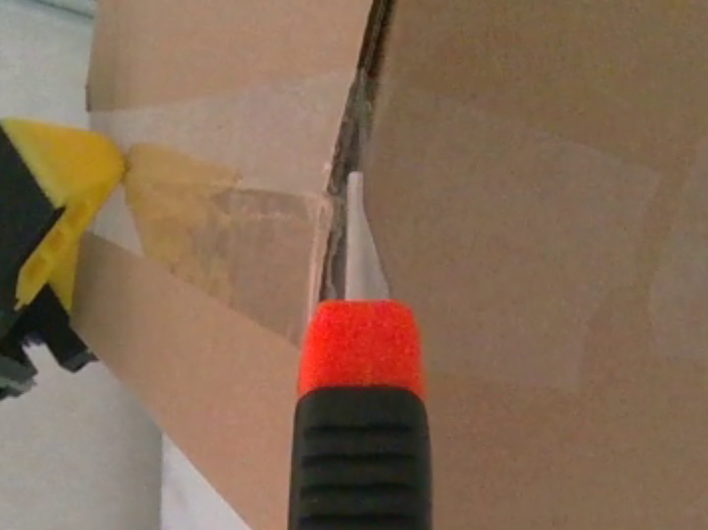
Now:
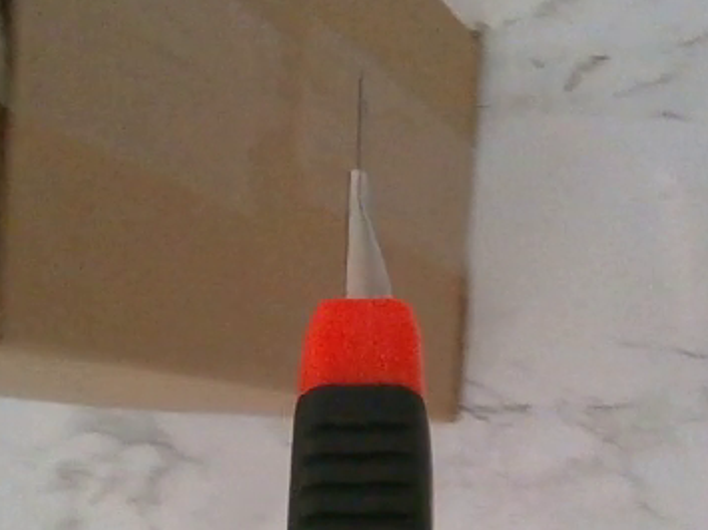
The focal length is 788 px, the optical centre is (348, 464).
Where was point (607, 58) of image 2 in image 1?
out of view
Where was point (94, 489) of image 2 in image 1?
hidden
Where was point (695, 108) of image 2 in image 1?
out of view
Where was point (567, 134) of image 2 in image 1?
out of view
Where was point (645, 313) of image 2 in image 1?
out of view
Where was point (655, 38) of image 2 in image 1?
out of view
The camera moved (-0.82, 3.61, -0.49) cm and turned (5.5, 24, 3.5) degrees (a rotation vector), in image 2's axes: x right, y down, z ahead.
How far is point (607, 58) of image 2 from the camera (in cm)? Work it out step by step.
Match in image 1: out of view, so can't triangulate
Depth by eye ≈ 23.9 cm
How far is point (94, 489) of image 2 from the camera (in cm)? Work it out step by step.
Match in image 1: hidden, so can't triangulate
Depth by eye ≈ 38.2 cm
